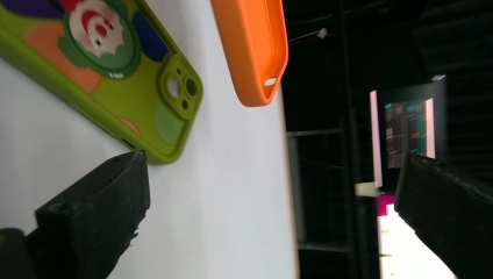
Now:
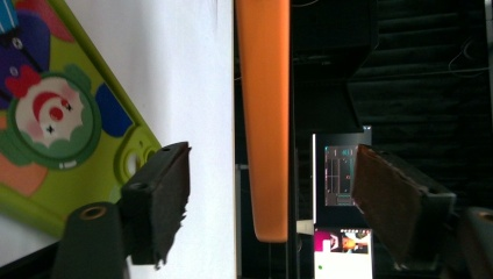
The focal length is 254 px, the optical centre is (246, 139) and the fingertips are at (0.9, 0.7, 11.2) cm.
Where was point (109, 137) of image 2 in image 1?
[149, 60]
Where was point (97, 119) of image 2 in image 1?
[136, 41]
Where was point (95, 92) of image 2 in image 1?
[132, 17]
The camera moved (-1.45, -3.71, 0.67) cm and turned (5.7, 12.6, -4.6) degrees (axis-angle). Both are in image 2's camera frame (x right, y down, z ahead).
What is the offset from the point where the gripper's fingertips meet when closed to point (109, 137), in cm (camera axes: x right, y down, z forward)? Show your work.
Same point in image 1: (149, 60)
Lens distortion: small
With the camera's turn undone = (149, 60) rotated by (-5.7, -12.6, 4.6) degrees = (89, 69)
Shift in y = 69 - 137 = -68 px
Pixels from centre = 69 - 139 = -70 px
Depth = (focal length * move down - pixels from centre * move ahead) / shift = (254 * (-3.71) - (-70) * 0.67) / (-68) = (-942.34 - (-46.9)) / (-68) = -895.44 / (-68) = 13.2 cm
Right of the camera = (x - centre x) * depth / focal length = (109 - 246) * 13.2 / 254 = -7.1 cm
Down from the camera = (y - centre y) * depth / focal length = (137 - 139) * 13.2 / 254 = -0.1 cm
From the fingertips = (right, down, depth) - fingertips = (-7.1, -0.1, 13.2) - (0.9, 0.7, 11.2) = (-8.0, -0.8, 2.0) cm
Is that point where the fingertips would close? no
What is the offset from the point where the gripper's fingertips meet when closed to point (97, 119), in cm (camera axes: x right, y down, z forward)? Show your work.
Same point in image 1: (136, 41)
Lens distortion: small
With the camera's turn undone = (136, 41) rotated by (-5.7, -12.6, 4.6) degrees = (76, 47)
Shift in y = 47 - 119 = -72 px
Pixels from centre = 47 - 139 = -92 px
Depth = (focal length * move down - pixels from centre * move ahead) / shift = (254 * (-3.71) - (-92) * 0.67) / (-72) = (-942.34 - (-61.64)) / (-72) = -880.7 / (-72) = 12.2 cm
Right of the camera = (x - centre x) * depth / focal length = (97 - 246) * 12.2 / 254 = -7.2 cm
Down from the camera = (y - centre y) * depth / focal length = (119 - 139) * 12.2 / 254 = -1.0 cm
From the fingertips = (right, down, depth) - fingertips = (-7.2, -1.0, 12.2) - (0.9, 0.7, 11.2) = (-8.1, -1.7, 1.0) cm
Is that point where the fingertips would close? no
